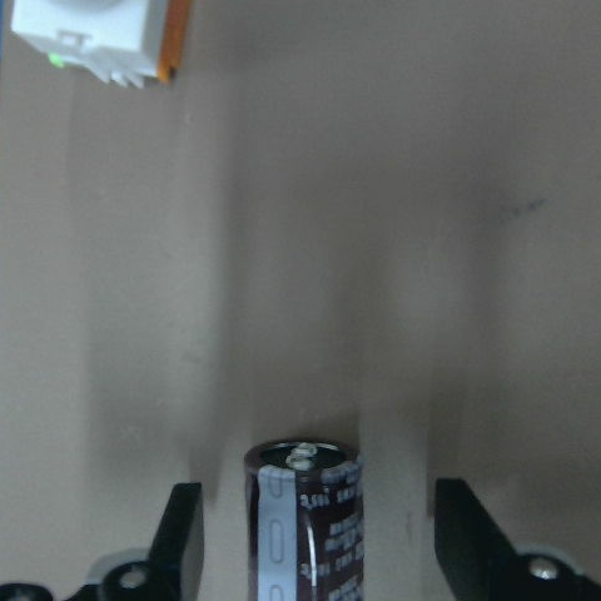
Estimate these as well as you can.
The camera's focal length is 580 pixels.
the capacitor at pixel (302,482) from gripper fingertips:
1.2 inches.
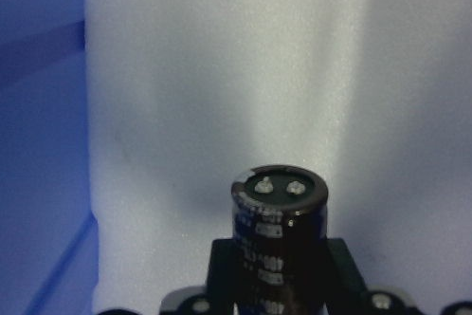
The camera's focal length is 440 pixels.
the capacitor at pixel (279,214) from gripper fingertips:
1.8 inches.
